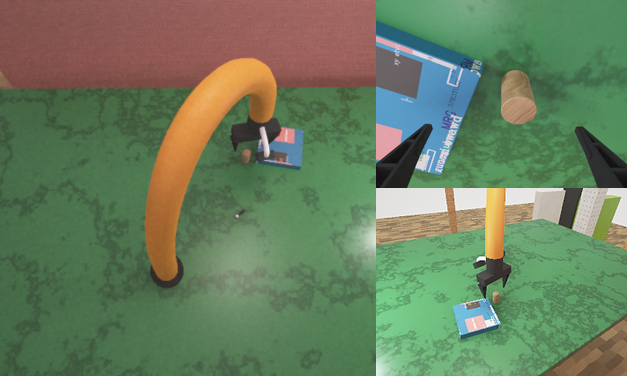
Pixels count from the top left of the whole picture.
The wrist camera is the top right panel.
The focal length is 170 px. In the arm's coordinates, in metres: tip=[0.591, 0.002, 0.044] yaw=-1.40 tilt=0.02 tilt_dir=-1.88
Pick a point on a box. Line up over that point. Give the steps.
Box: pixel (420, 94)
Going straight down, the gripper lands at: (503, 115)
Error right in the image ≈ -0.065 m
Error up in the image ≈ 0.004 m
Image right, in the arm's axes = (cos(yaw), sin(yaw)) = (cos(-1.40), sin(-1.40)) = (0.170, -0.985)
Image up, in the arm's axes = (-sin(yaw), cos(yaw)) = (0.985, 0.170)
Move = error right × image right + error up × image up = -0.065 × (0.170, -0.985) + 0.004 × (0.985, 0.170) = (-0.007, 0.065) m
Goal = tip + move = (0.591, 0.002) + (-0.007, 0.065) = (0.584, 0.067) m
Length of the move = √((-0.007)² + 0.065²) = 0.065 m
Already lined up (within 0.02 m)? 0.065 ≥ 0.02, so no
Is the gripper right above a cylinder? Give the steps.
Cylinder: pixel (517, 98)
Going straight down, the gripper lands at: (503, 115)
Error right in the image ≈ 0.010 m
Error up in the image ≈ 0.015 m
Image right, in the arm's axes = (cos(yaw), sin(yaw)) = (cos(-1.40), sin(-1.40)) = (0.170, -0.985)
Image up, in the arm's axes = (-sin(yaw), cos(yaw)) = (0.985, 0.170)
Move = error right × image right + error up × image up = 0.010 × (0.170, -0.985) + 0.015 × (0.985, 0.170) = (0.016, -0.007) m
Goal = tip + move = (0.591, 0.002) + (0.016, -0.007) = (0.607, -0.005) m
Length of the move = √(0.016² + (-0.007)²) = 0.017 m
Lined up (within 0.02 m)? 0.017 < 0.02, so yes
